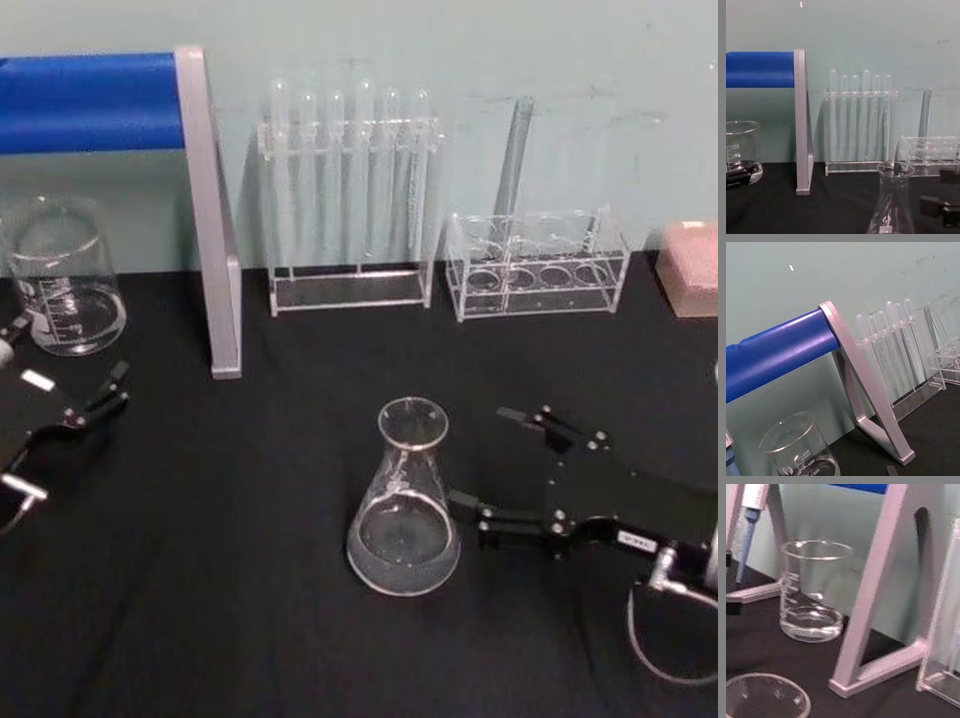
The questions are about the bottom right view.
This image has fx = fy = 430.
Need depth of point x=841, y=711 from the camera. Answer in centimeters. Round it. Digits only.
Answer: 44
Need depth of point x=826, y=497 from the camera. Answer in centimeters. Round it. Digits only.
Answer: 66
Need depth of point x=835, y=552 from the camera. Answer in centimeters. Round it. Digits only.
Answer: 60
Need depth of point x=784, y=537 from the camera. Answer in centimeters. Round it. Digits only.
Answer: 70
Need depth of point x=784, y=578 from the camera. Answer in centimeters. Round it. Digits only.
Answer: 57
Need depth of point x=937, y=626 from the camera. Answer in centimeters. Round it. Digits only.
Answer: 48
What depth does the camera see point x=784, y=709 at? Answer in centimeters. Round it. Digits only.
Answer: 22
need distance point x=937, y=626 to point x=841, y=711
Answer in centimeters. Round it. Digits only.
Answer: 13
